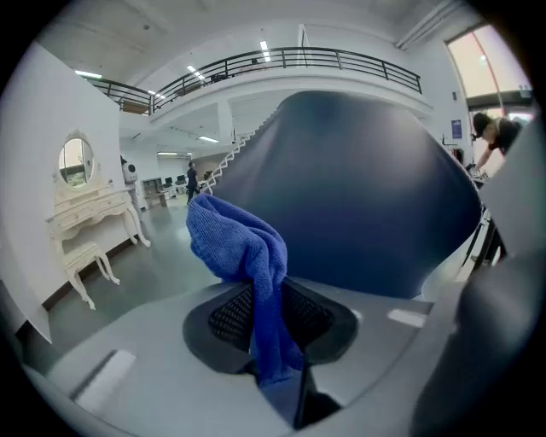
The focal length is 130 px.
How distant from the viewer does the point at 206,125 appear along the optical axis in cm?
371.6

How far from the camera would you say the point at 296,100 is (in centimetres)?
15.8

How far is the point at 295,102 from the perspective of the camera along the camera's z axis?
0.524ft

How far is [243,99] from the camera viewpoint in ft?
7.283

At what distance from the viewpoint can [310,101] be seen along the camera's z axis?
0.516 feet

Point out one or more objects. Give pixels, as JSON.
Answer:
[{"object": "cloth", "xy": [242, 248]}, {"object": "white carved dressing table", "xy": [86, 217]}]

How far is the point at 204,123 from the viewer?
3466mm

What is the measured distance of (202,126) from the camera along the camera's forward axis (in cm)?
372.7
